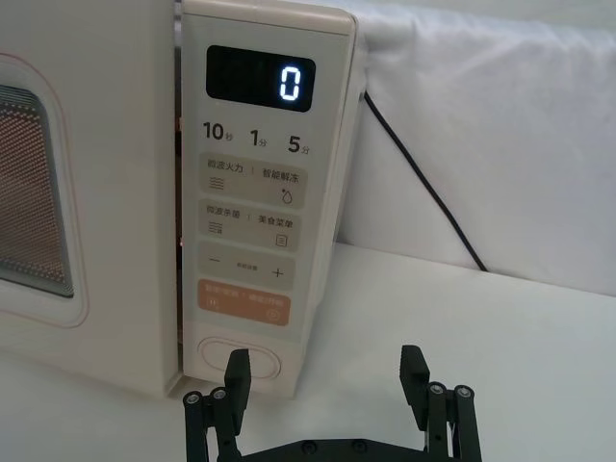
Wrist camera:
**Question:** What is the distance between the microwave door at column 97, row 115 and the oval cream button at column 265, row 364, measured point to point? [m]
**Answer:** ~0.188 meters

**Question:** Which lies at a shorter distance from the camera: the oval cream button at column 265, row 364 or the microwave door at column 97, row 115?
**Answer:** The microwave door

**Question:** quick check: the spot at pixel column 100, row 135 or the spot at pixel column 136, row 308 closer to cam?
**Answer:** The spot at pixel column 100, row 135

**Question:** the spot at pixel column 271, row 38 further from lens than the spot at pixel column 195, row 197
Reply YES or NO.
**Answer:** NO

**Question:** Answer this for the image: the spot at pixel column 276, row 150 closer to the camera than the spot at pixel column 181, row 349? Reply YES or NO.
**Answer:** YES

